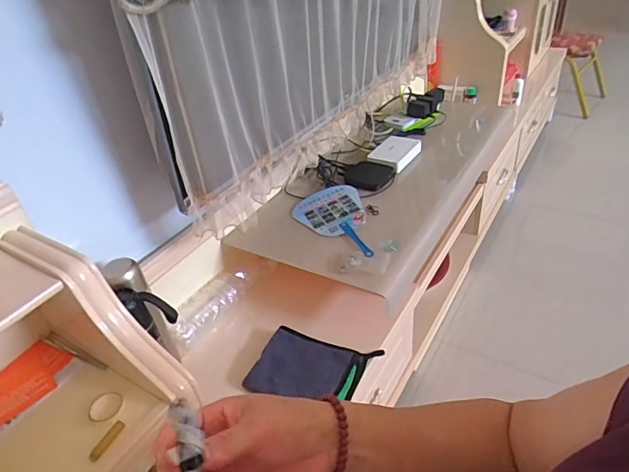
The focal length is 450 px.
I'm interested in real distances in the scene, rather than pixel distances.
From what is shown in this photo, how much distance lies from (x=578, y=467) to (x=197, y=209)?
0.622 meters

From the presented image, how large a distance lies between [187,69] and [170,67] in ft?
0.085

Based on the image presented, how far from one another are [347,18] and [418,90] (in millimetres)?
403

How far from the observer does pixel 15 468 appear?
1.706 feet

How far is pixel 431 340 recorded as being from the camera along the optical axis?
1234mm

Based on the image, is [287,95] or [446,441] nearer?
[446,441]

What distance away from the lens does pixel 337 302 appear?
38.04 inches

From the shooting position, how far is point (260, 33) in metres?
0.738

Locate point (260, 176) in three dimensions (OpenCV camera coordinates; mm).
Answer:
(-101, -111, 842)

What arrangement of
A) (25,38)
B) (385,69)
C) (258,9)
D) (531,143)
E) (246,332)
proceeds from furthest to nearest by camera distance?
1. (531,143)
2. (385,69)
3. (246,332)
4. (258,9)
5. (25,38)

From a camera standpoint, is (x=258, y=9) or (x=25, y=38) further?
(x=258, y=9)

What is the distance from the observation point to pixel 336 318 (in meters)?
0.987

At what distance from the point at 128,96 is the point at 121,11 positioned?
0.178 m

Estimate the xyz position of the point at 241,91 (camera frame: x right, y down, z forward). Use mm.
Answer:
(-122, -240, 755)

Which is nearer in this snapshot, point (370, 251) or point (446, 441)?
point (446, 441)

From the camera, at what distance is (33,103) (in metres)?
0.633

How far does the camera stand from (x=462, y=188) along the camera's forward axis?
3.369 ft

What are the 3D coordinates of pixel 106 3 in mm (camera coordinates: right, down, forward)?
(-270, -303, 591)

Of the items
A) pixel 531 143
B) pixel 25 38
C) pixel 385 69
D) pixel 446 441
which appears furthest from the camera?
pixel 531 143

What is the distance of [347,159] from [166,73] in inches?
26.02

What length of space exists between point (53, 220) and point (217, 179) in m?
0.263

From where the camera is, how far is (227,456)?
10.57 inches

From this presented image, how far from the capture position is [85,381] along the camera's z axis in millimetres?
610
